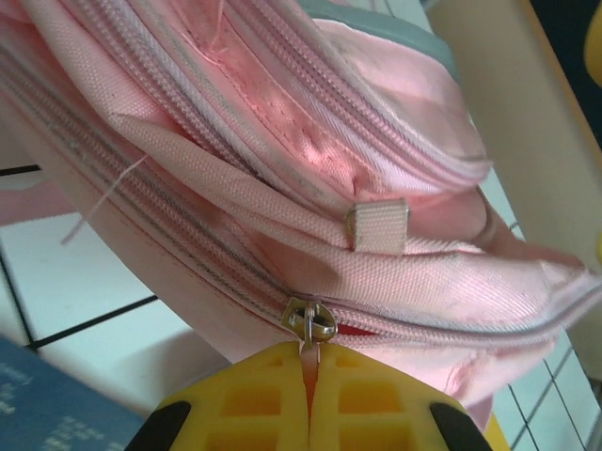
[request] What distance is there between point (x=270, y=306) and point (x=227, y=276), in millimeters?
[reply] 15 mm
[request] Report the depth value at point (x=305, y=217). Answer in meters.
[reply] 0.097 m
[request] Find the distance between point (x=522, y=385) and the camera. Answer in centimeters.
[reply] 44.7 cm
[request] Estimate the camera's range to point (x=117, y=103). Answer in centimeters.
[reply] 10.0 cm
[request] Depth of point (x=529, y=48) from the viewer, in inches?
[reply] 21.9 in
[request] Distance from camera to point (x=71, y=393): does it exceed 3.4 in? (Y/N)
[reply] Y
